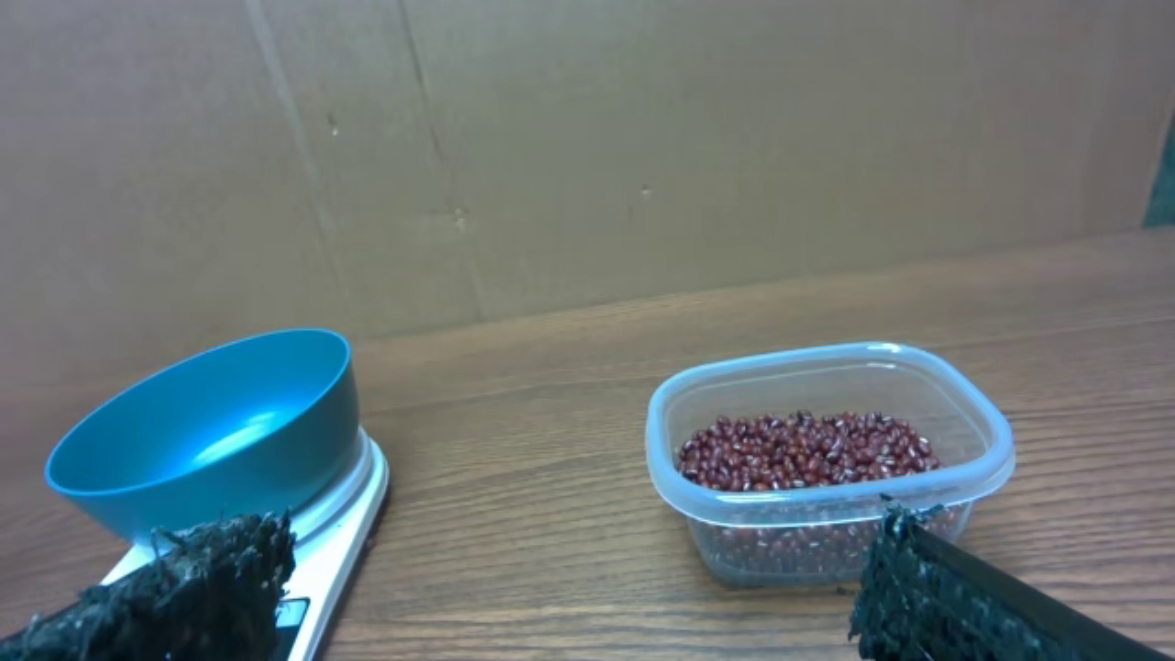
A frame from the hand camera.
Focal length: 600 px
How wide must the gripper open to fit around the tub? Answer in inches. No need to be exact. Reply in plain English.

The tub measures 6 in across.

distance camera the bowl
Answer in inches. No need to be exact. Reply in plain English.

The distance between the lens and the bowl is 16 in.

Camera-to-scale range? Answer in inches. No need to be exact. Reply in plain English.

The scale appears at a camera distance of 14 in.

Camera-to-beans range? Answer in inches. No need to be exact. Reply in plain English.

Along the camera's viewing axis, the beans are 12 in out.

